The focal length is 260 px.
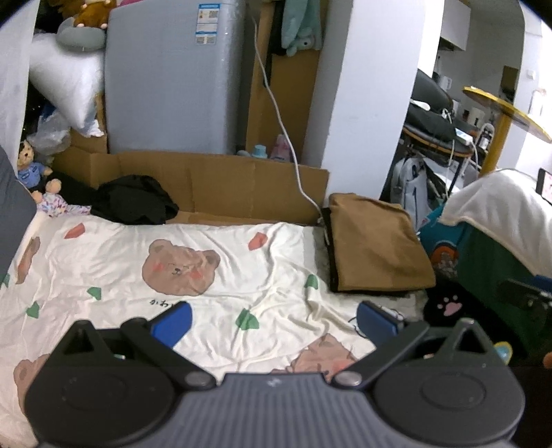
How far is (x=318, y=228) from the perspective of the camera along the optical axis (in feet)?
2.617

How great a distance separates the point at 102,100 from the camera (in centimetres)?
61.7

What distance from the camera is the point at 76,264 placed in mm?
525

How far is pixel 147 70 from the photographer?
569 mm

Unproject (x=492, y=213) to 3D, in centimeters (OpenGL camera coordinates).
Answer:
(48.1, 6.4, -41.3)

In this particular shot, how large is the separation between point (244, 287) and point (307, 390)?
559 millimetres

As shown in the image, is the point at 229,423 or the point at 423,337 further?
the point at 423,337

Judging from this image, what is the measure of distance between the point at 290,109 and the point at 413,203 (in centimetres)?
59.3

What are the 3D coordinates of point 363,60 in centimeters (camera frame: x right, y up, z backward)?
(23.2, 48.3, -52.1)

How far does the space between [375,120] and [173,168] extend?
0.638 m

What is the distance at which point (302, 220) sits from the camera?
840 mm

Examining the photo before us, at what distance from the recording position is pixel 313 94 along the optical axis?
0.804 meters

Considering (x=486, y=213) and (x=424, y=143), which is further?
(x=424, y=143)

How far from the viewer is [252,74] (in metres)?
0.821

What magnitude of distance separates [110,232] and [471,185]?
1.028 metres

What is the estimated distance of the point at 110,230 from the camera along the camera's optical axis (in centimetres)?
65.3

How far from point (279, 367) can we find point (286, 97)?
35.28 inches

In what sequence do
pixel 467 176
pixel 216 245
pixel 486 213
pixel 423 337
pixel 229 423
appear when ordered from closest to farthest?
1. pixel 229 423
2. pixel 423 337
3. pixel 486 213
4. pixel 216 245
5. pixel 467 176

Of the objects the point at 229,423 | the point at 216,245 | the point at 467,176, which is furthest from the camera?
the point at 467,176

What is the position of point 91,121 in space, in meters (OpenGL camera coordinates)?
(-0.603, 0.397, -0.600)

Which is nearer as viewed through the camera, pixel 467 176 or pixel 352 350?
pixel 352 350

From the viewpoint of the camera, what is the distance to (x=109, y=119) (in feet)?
2.166

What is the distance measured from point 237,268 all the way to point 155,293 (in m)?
0.220
